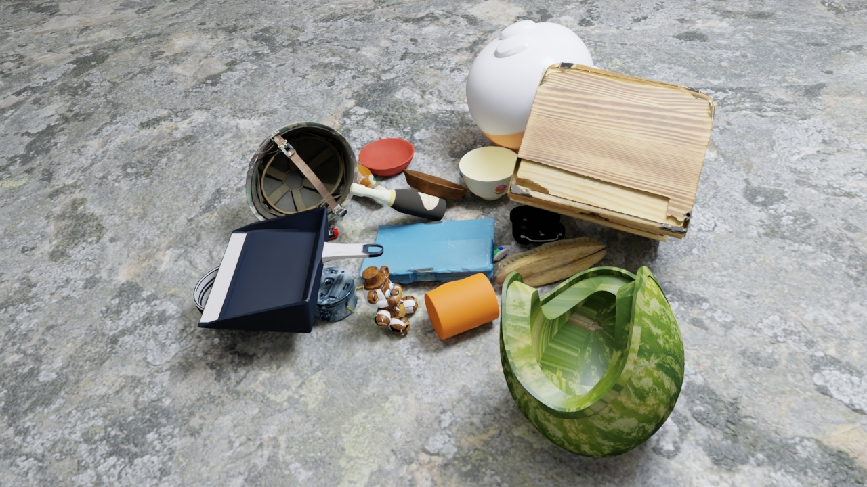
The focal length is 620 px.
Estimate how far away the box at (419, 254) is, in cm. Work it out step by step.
Edge pixels: (362, 262), (494, 253)
Actual size across the line of sight ≈ 23.7 cm
Size in the image = √((494 − 362)² + (262 − 253)²) = 132 px
Distance from the camera = focal length × actual size ÷ size in the image = 620 × 23.7 ÷ 132 = 111.3 cm
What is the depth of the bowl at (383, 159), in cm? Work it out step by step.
Edge pixels: (358, 157), (413, 157)
Actual size across the line of sight ≈ 11.8 cm
Size in the image = 413 − 358 = 55 px
Distance from the camera = focal length × actual size ÷ size in the image = 620 × 11.8 ÷ 55 = 133.0 cm
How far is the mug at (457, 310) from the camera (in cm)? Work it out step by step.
Edge pixels: (429, 317), (495, 291)
Actual size across the line of sight ≈ 11.3 cm
Size in the image = √((495 − 429)² + (317 − 291)²) = 71 px
Distance from the camera = focal length × actual size ÷ size in the image = 620 × 11.3 ÷ 71 = 98.7 cm
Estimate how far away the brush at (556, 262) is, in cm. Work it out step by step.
Edge pixels: (495, 278), (606, 246)
Actual size across the line of sight ≈ 19.4 cm
Size in the image = √((606 − 495)² + (278 − 246)²) = 116 px
Distance from the camera = focal length × actual size ÷ size in the image = 620 × 19.4 ÷ 116 = 103.7 cm
